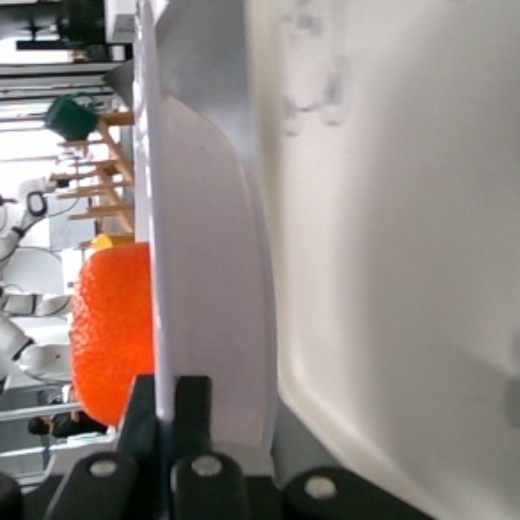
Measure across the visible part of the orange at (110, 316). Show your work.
Physical span ~ 5.3 cm
Endpoints: (109, 248), (114, 425)
Span in pixels = sqrt((114 - 109)**2 + (425 - 248)**2) = 177 px
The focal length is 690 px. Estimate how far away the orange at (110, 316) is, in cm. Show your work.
Depth = focal length * physical span / span in pixels = 690 * 5.3 / 177 = 20.7 cm
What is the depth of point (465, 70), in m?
0.205
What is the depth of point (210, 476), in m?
0.116
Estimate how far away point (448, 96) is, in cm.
21.6
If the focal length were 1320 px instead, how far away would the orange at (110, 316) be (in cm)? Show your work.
Depth = focal length * physical span / span in pixels = 1320 * 5.3 / 177 = 39.5 cm
